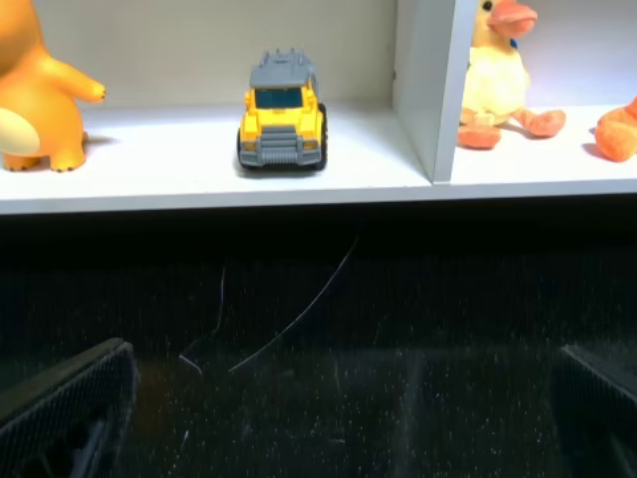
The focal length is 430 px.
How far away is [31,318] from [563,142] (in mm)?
446

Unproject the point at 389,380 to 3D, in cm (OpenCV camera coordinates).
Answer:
(4.6, 9.2, 28.0)

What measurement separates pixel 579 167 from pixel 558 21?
17.6 cm

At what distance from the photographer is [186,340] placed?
31.1cm

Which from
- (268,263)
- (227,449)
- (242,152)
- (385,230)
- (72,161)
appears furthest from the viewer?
(385,230)

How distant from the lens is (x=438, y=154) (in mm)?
290

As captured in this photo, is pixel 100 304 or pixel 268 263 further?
pixel 268 263

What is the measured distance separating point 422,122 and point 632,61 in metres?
0.264

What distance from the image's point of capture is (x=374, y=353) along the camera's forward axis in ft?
0.979

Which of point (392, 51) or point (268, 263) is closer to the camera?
point (268, 263)

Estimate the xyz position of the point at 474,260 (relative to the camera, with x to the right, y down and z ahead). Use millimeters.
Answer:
(139, 20, 384)

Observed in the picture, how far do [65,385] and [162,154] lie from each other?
29.7cm

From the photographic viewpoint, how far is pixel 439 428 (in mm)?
250

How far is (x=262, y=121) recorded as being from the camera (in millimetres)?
283

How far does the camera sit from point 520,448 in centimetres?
23.9

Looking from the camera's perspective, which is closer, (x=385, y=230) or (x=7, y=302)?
(x=7, y=302)

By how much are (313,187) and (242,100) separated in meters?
0.212

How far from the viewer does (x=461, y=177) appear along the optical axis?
0.304 meters

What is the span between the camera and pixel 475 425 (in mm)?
251

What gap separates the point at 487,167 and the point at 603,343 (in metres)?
0.148

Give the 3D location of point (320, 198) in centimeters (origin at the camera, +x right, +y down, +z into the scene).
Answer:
(0.1, -2.8, 29.9)

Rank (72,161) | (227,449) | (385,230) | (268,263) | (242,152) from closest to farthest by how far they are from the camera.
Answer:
(227,449), (242,152), (72,161), (268,263), (385,230)

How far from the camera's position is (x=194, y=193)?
294 millimetres
